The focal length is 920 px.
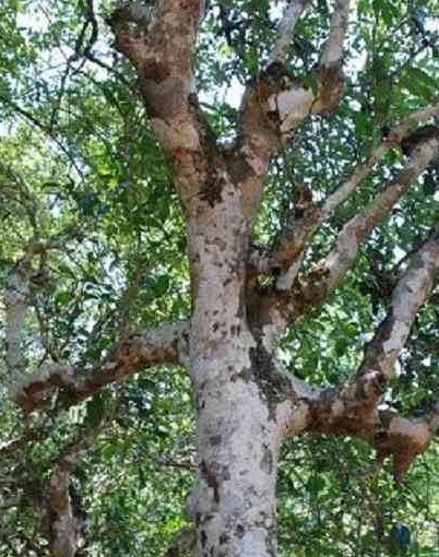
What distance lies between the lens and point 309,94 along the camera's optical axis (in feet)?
8.87

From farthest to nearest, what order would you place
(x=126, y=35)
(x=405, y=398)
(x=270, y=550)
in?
(x=405, y=398), (x=126, y=35), (x=270, y=550)

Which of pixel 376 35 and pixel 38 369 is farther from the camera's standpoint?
pixel 376 35

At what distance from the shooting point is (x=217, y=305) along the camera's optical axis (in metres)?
2.44

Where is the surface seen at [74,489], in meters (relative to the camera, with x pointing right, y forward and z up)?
(-1.00, 6.34, -1.46)

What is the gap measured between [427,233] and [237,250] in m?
1.55

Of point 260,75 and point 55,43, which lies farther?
point 55,43

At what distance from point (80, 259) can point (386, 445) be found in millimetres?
3587

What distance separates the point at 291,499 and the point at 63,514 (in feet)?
4.52

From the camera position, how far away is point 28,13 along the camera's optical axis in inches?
253

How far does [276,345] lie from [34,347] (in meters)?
4.55

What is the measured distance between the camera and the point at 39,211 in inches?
231

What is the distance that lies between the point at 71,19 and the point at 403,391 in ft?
12.2

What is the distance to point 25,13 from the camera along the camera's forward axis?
6.45 metres

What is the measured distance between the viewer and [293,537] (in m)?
5.03

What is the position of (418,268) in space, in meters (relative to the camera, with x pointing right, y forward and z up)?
(0.60, 2.78, 0.03)

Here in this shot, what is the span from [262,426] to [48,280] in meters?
1.34

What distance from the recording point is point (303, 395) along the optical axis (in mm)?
2437

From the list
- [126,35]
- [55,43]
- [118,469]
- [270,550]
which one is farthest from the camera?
[118,469]

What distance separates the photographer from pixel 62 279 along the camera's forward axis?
5095 mm

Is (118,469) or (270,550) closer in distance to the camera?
(270,550)

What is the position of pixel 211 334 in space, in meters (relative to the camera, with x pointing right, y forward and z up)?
(-0.02, 2.40, -0.15)

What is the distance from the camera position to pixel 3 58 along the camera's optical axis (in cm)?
615
